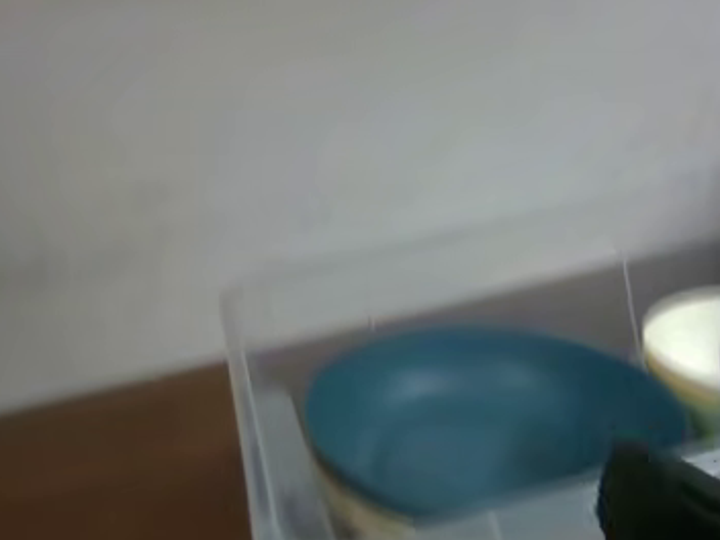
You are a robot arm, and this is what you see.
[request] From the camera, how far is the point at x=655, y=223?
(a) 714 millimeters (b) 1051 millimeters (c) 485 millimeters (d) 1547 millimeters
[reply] (a) 714 millimeters
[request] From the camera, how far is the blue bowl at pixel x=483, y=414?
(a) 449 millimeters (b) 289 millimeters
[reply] (a) 449 millimeters
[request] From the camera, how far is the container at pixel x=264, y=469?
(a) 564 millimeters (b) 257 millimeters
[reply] (b) 257 millimeters
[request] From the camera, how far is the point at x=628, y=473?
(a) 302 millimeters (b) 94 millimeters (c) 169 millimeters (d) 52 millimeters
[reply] (b) 94 millimeters
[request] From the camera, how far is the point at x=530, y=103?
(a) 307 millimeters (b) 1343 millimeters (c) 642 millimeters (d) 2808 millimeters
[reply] (c) 642 millimeters
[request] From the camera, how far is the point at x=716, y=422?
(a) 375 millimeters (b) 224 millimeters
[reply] (a) 375 millimeters
